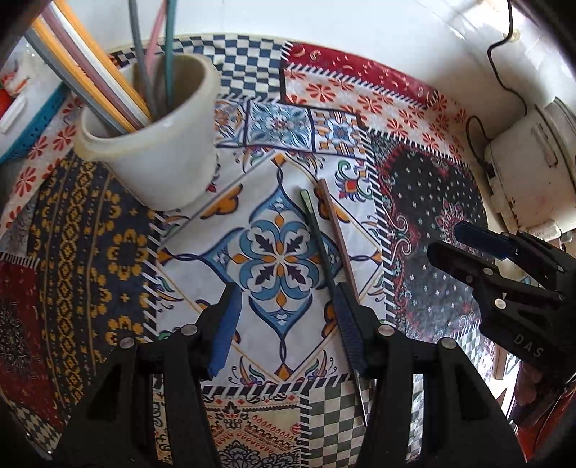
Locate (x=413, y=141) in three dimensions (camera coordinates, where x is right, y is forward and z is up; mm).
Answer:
(179, 261, 129)

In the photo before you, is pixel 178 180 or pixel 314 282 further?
pixel 314 282

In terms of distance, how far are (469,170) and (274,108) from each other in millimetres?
359

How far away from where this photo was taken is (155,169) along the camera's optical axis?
0.106 meters

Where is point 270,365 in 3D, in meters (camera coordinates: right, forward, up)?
(-0.014, 0.149, -0.104)

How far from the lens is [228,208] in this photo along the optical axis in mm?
175

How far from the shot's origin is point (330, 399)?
0.489ft

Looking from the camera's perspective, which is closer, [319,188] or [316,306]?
[316,306]

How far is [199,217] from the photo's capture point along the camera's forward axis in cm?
16.8

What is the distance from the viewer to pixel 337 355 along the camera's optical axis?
0.530 feet

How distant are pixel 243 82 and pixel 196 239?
0.194 metres

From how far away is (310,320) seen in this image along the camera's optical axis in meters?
0.166

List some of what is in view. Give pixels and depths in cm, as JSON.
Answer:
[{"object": "cream cup", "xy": [158, 143], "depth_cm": 8.6}, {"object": "brown chopstick", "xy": [337, 230], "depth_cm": 18.6}, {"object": "green chopstick", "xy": [317, 233], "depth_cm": 18.1}]

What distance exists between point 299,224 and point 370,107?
210 mm

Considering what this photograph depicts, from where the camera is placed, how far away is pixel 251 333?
15.3 cm

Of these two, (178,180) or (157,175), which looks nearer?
(157,175)

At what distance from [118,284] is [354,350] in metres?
0.173

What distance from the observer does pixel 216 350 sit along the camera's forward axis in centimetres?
7.2
